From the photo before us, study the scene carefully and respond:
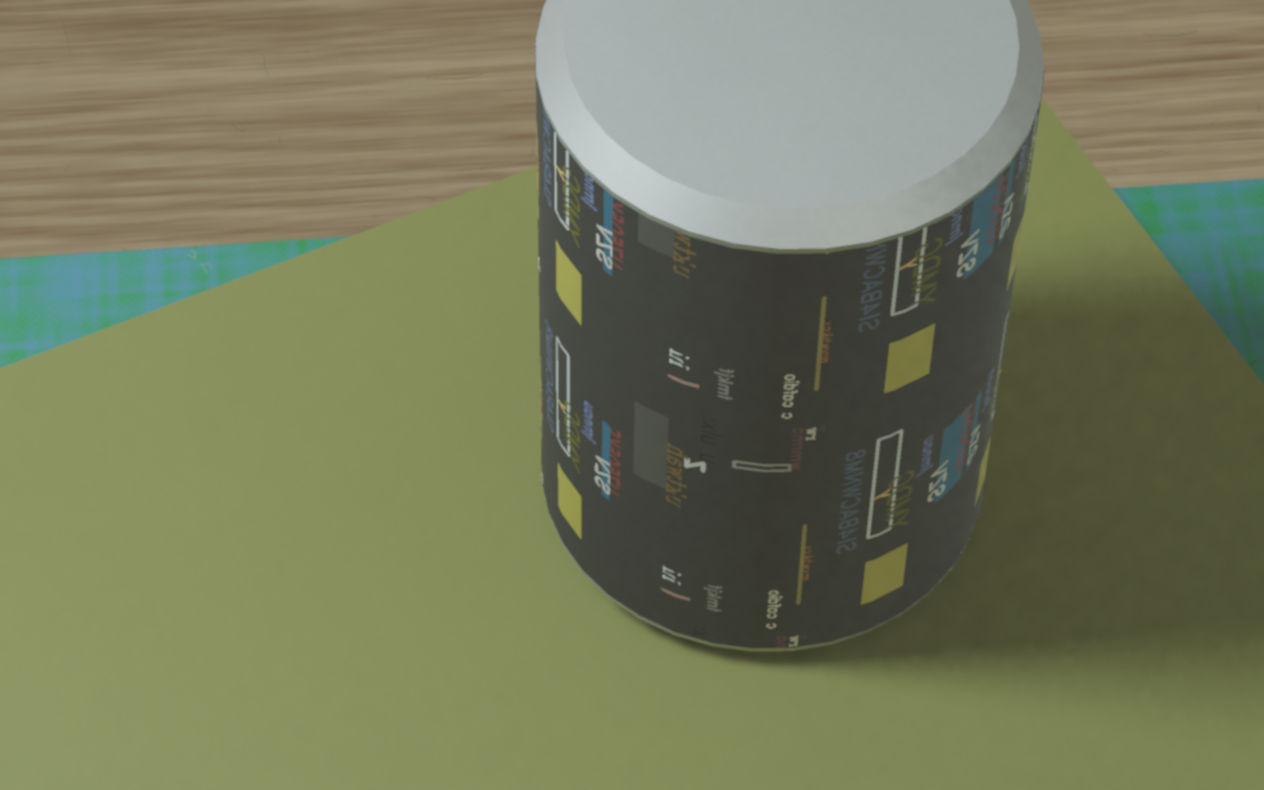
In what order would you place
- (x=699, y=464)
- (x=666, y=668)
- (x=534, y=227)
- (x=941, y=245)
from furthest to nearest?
(x=534, y=227) → (x=666, y=668) → (x=699, y=464) → (x=941, y=245)

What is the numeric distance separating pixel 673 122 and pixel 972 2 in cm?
5.0

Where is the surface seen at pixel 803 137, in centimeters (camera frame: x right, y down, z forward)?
(2.4, -3.6, 51.5)

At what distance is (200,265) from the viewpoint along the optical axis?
2.110ft

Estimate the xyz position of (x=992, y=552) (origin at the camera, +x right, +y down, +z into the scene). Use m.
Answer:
(0.060, 0.026, 0.606)

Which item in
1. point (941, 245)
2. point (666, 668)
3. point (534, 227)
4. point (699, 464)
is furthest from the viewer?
point (534, 227)

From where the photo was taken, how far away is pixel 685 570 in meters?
0.575

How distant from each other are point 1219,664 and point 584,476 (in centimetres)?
10.9

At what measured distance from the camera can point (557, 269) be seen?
0.545 meters

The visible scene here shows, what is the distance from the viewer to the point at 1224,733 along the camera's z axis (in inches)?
23.03

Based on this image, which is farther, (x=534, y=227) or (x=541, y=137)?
(x=534, y=227)

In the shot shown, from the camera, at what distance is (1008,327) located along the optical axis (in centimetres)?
63.5

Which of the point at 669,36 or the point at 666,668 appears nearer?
the point at 669,36

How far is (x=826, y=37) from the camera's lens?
0.526 metres

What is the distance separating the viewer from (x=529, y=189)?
2.142 feet

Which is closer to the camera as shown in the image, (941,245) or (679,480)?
(941,245)

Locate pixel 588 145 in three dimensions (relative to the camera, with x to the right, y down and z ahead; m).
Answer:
(-0.006, -0.035, 0.516)

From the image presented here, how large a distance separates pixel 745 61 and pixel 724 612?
0.330ft

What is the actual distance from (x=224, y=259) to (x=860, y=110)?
0.540 feet

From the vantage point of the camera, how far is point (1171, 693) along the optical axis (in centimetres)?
58.9

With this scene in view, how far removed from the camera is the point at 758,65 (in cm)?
52.3

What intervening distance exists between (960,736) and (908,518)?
39mm

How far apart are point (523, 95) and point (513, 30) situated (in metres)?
0.041
